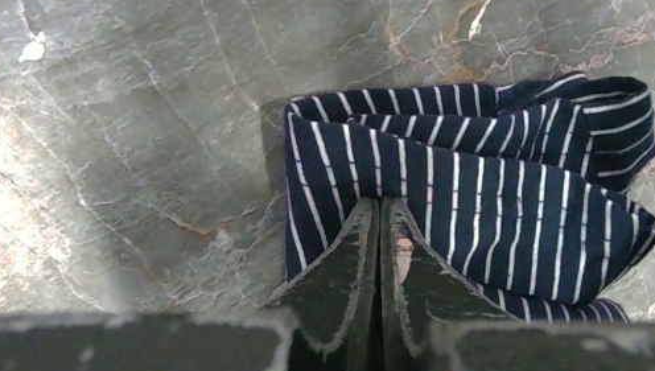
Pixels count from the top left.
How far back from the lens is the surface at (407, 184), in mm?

147 mm.

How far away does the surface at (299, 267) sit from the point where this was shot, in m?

0.148 m.

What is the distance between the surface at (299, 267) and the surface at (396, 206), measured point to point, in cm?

3.1 cm.

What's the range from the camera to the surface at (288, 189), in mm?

145 mm.

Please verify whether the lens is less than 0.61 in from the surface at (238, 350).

No.

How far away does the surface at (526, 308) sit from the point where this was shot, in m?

0.157 m.

